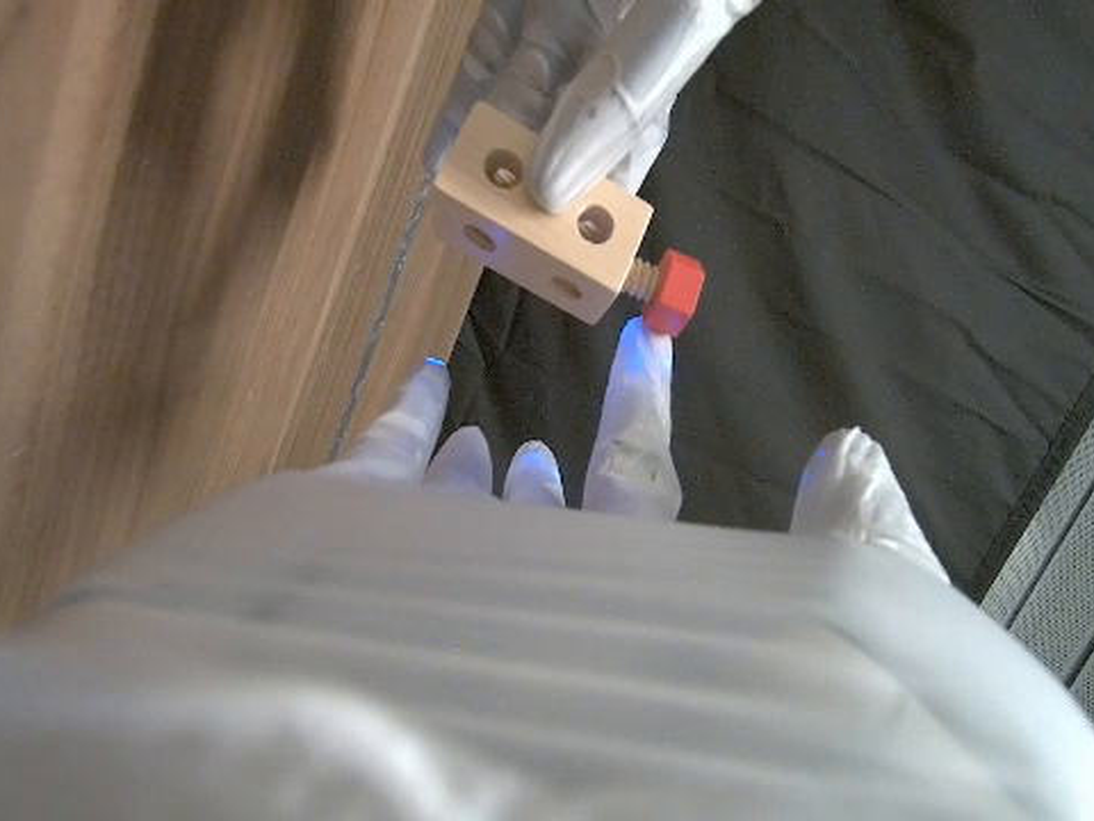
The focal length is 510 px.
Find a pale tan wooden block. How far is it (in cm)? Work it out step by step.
Position in the image: (561, 252)
Edge pixels: (444, 160), (628, 270)
Size in the image = √((628 − 444)² + (270 − 160)²) = 214 px
Real size ≈ 6.2 cm
Distance = focal length × real size ÷ size in the image = 510 × 6.2 ÷ 214 = 14.8 cm
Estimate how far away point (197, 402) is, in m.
0.248
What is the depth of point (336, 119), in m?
0.258
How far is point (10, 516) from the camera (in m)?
0.180
